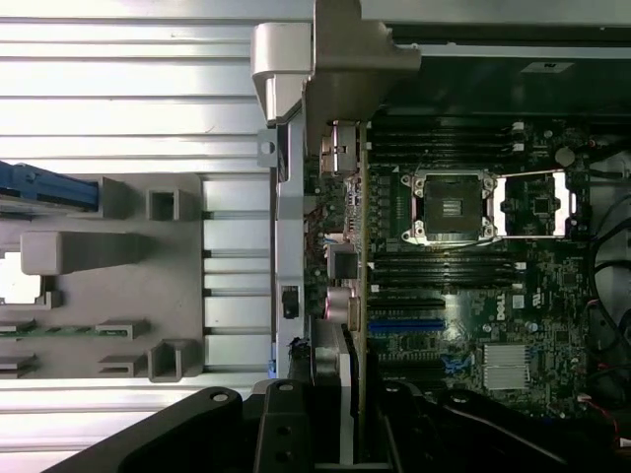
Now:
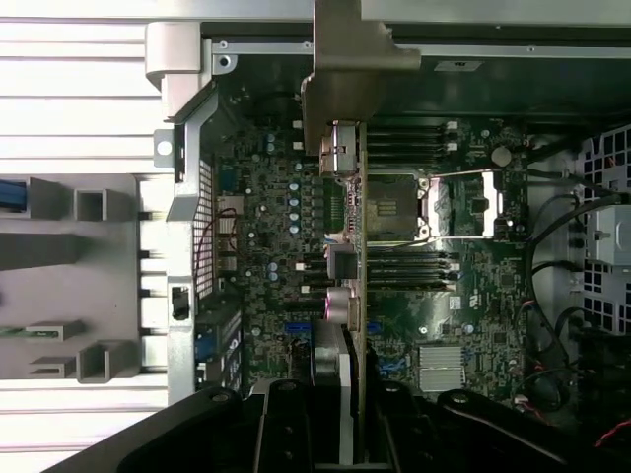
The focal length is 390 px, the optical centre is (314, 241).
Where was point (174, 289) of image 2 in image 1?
[285, 287]
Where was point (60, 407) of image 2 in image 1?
[124, 406]
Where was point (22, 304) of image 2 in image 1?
[87, 303]
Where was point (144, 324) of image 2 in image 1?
[207, 323]
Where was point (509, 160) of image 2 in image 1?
[572, 160]
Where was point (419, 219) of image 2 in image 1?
[484, 218]
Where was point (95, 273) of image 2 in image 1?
[159, 272]
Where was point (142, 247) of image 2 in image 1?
[205, 247]
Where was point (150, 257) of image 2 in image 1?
[212, 257]
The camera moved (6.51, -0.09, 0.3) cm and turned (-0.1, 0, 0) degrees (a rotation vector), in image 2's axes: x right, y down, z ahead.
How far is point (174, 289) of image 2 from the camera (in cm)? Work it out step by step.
In image 1: (285, 287)
Lens distortion: small
With the camera's turn undone = (285, 287) rotated by (0.1, 0, 0) degrees = (285, 286)
Shift in x = 285 - 174 = 111 px
Pixels from centre = 285 - 314 = -29 px
Depth = (focal length · move right - pixels from centre · move ahead) / shift = (390 · 6.51 - (-29) · 0.3) / 111 = (2538.9 - (-8.7)) / 111 = 2547.6 / 111 = 23.0 cm
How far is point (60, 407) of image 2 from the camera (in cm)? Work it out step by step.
In image 1: (124, 406)
Lens distortion: small
With the camera's turn undone = (124, 406) rotated by (0.1, 0, 0) degrees = (124, 405)
Shift in x = 124 - 60 = 64 px
Pixels from centre = 124 - 314 = -190 px
Depth = (focal length · move right - pixels from centre · move ahead) / shift = (390 · 6.51 - (-190) · 0.3) / 64 = (2538.9 - (-57)) / 64 = 2595.9 / 64 = 40.6 cm
